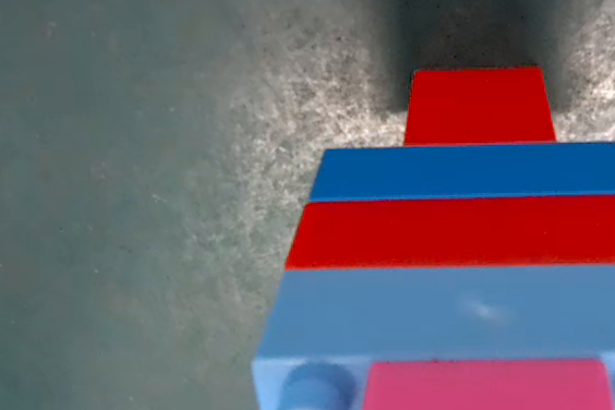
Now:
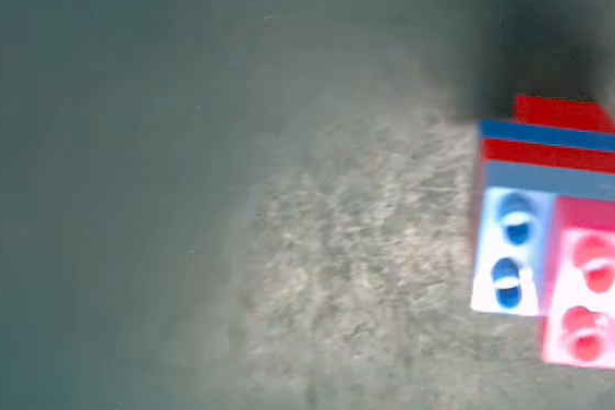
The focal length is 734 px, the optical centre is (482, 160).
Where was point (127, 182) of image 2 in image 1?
out of view
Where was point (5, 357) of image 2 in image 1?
out of view
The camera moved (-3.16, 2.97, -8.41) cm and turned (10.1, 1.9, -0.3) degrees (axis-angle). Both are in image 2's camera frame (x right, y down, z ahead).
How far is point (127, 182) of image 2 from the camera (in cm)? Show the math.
In image 1: out of view, so can't triangulate
Depth ≈ 26.8 cm
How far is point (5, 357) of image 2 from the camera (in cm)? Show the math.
In image 1: out of view, so can't triangulate
Depth ≈ 28.6 cm
